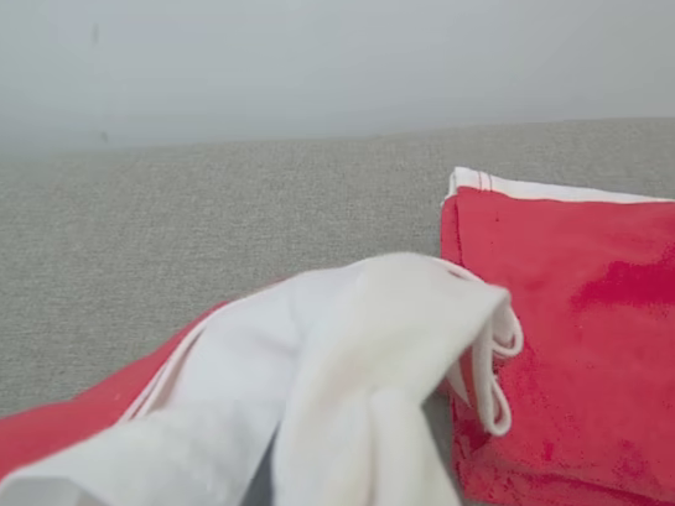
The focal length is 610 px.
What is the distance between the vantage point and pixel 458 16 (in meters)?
0.481

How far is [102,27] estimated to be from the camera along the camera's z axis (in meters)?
0.512

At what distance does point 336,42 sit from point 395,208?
0.705ft

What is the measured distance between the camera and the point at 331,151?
0.396m

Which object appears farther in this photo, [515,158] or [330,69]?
[330,69]

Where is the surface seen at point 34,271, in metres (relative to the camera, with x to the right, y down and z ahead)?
(-0.162, 0.010, 0.333)

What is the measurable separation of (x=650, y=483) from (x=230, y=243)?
23.3 centimetres

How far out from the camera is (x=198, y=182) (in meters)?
0.386

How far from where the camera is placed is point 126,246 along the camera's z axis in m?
0.341

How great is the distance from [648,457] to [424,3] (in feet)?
1.269

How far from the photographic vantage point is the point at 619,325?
0.723 feet

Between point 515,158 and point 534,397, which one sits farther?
point 515,158

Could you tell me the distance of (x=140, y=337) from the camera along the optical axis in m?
0.286

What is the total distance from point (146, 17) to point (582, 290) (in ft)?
1.348

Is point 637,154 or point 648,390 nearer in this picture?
point 648,390

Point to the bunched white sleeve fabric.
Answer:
(166,427)

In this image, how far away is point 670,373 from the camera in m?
0.204

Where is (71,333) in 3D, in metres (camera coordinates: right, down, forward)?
(-0.127, 0.039, 0.293)
